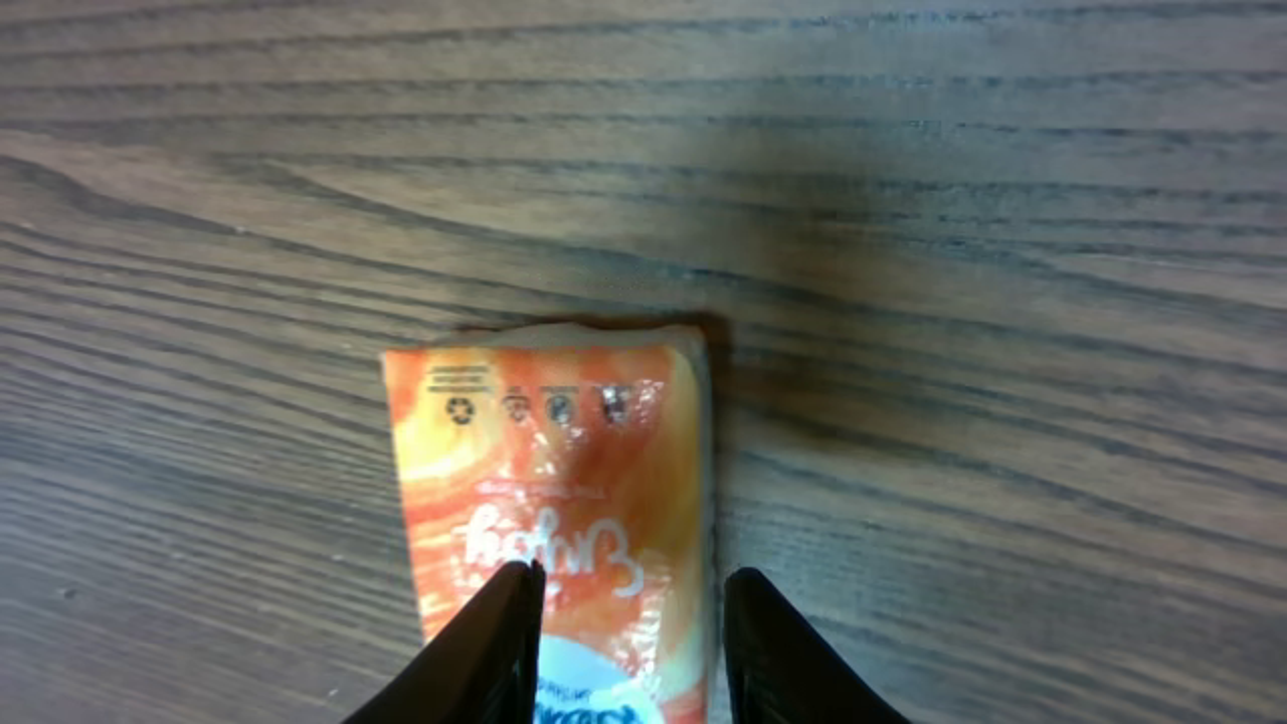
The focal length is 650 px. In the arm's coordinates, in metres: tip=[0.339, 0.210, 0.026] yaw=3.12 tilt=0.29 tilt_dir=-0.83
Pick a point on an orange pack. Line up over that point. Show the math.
Orange pack: at (552, 415)
Going straight down, the gripper lands at: (651, 558)
Offset right in the image ≈ -0.017 m
Offset up in the image ≈ 0.024 m
Image right, in the arm's axes = (cos(yaw), sin(yaw)) = (cos(3.12), sin(3.12)) = (-1.000, 0.022)
Image up, in the arm's axes = (-sin(yaw), cos(yaw)) = (-0.022, -1.000)
Move = offset right × image right + offset up × image up = -0.017 × (-1.000, 0.022) + 0.024 × (-0.022, -1.000) = (0.016, -0.024) m
Goal = tip + move = (0.339, 0.210) + (0.016, -0.024) = (0.355, 0.186) m
Length of the move = √(0.016² + (-0.024)²) = 0.029 m
Already lined up (within 0.02 m)? 0.029 ≥ 0.02, so no
